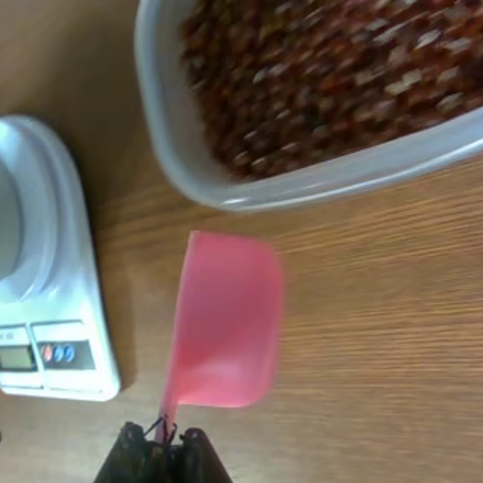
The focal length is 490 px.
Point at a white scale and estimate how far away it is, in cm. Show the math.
Pixel: (41, 309)
Edge pixels: (4, 118), (58, 397)
Apparent size = sqrt((58 - 4)**2 + (397 - 118)**2) = 284 px
Real size ~ 21.7 cm
Depth = focal length * real size / apparent size = 490 * 21.7 / 284 = 37.4 cm
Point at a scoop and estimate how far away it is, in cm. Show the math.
Pixel: (232, 279)
Edge pixels: (173, 335), (276, 351)
Apparent size = sqrt((276 - 173)**2 + (351 - 335)**2) = 104 px
Real size ~ 2.4 cm
Depth = focal length * real size / apparent size = 490 * 2.4 / 104 = 11.3 cm
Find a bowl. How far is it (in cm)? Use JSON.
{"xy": [427, 150], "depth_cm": 15.4}
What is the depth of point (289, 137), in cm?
20.3
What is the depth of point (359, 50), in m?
0.187
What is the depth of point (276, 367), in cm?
27.9
